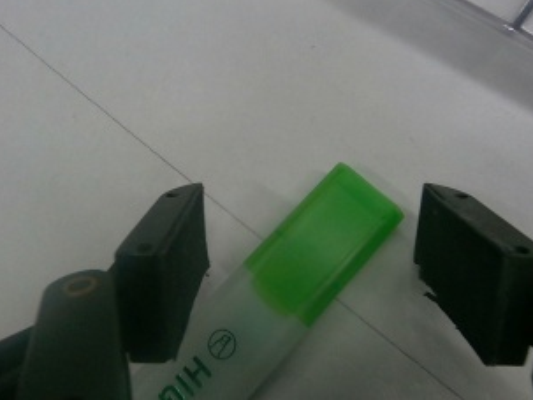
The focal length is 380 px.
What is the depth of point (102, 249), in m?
0.118
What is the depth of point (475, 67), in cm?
12.7
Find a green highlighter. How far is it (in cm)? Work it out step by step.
Location: (250, 323)
Endpoints: (234, 272), (302, 336)
Size in pixels = sqrt((302 - 234)^2 + (336 - 272)^2) = 93 px
True size ≈ 2.3 cm
Distance = focal length * true size / size in pixels = 380 * 2.3 / 93 = 9.4 cm
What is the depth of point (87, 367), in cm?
4.7
